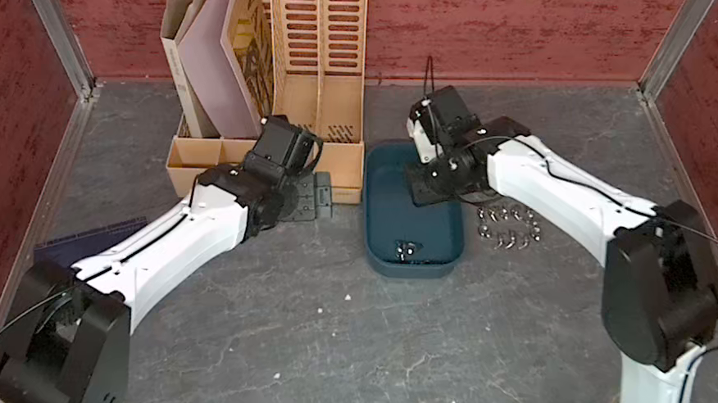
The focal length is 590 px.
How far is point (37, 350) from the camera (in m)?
0.481
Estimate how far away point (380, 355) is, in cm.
88.0
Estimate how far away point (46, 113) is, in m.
1.140
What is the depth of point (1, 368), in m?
0.468
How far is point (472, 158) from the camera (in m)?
0.691
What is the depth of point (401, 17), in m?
1.140
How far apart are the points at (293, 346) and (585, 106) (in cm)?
75.2
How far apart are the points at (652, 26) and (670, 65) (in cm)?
10.3
